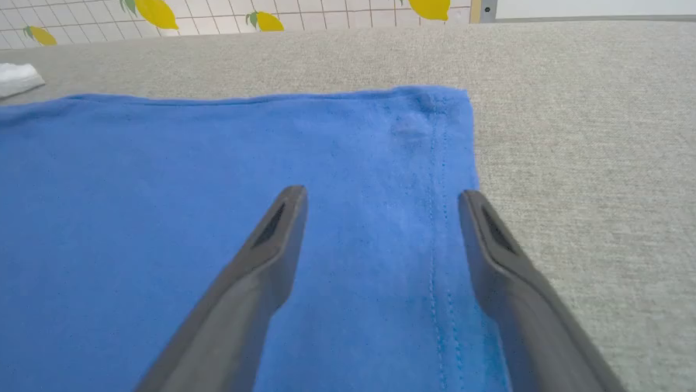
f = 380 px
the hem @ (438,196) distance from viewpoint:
0.15 metres
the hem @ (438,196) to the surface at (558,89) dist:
0.11 metres
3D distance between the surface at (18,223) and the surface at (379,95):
0.17 metres
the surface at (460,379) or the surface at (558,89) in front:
the surface at (460,379)
